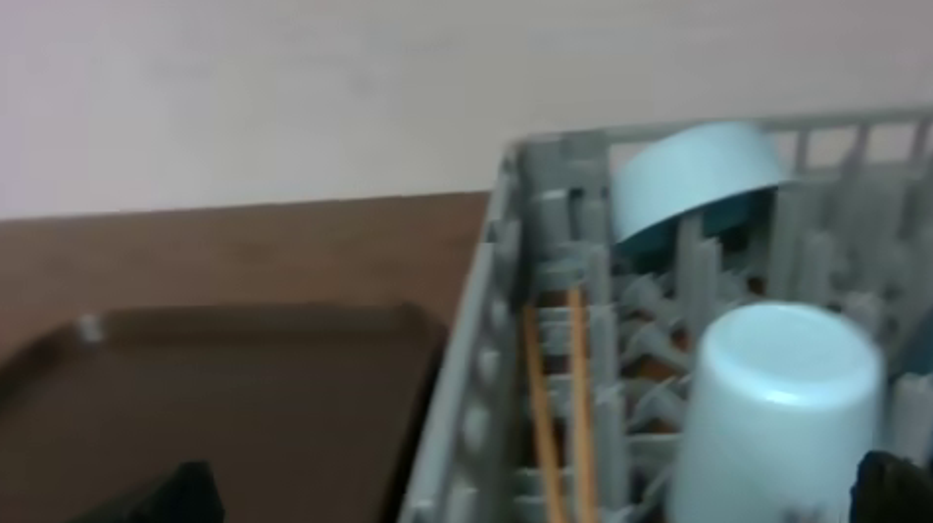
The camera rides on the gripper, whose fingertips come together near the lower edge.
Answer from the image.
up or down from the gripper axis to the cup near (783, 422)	Down
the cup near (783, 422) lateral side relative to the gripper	Right
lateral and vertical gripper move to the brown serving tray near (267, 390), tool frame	Left by 15.8 cm and down by 15.4 cm
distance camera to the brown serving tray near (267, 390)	39.1 cm
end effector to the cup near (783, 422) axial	8.7 cm
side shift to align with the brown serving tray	Left by 15.8 cm
